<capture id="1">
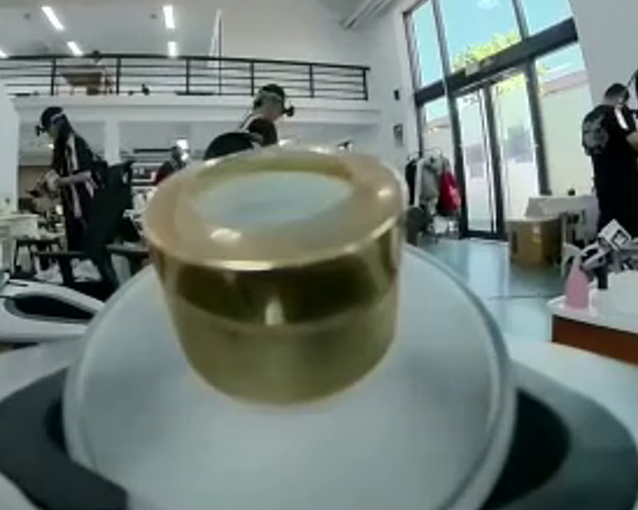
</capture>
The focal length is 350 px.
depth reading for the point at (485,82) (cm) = 456
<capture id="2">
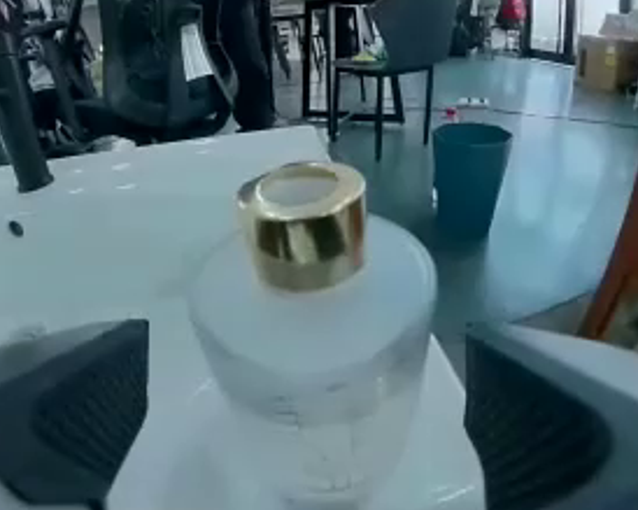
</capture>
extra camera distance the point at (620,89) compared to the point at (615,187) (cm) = 112
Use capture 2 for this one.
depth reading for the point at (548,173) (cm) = 135
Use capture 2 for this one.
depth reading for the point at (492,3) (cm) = 361
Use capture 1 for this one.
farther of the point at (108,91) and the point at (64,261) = point at (108,91)
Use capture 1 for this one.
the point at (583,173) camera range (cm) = 359
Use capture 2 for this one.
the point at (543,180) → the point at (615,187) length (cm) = 33
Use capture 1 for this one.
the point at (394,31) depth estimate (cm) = 565
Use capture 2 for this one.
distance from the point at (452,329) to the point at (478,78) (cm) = 303
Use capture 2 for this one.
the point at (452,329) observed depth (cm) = 79
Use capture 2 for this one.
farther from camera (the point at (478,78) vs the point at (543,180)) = point at (478,78)
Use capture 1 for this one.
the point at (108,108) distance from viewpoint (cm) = 504
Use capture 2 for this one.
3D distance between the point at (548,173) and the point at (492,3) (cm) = 393
